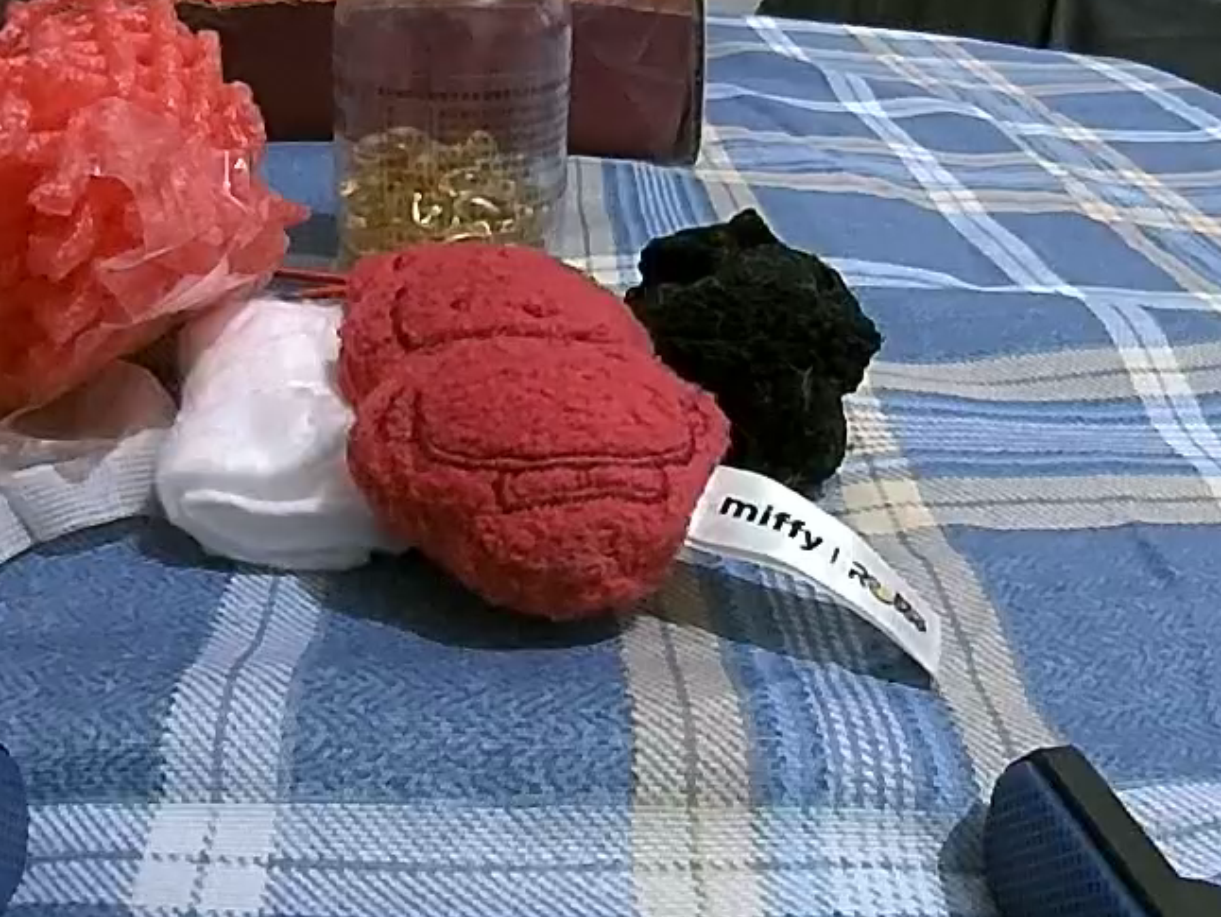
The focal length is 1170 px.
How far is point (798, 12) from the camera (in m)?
1.31
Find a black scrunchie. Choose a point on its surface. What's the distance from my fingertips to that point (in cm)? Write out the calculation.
Where the fingertips would meet: at (510, 743), depth ≈ 12.9 cm
Black scrunchie: at (756, 320), depth ≈ 15.5 cm
Ahead = object depth - fingertip depth = 15.5 - 12.9 = 2.6 cm
Right of the fingertips ≈ 3.4 cm
Down from the fingertips ≈ -5.0 cm
Distance = √(ahead² + right² + down²) = √(2.6² + 3.4² + (-5.0)²) = 6.6 cm
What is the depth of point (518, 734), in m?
0.12
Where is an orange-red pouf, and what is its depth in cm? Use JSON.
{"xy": [74, 191], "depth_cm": 12.5}
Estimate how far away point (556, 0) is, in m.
0.20
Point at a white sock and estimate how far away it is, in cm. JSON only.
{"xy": [252, 483], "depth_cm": 14.1}
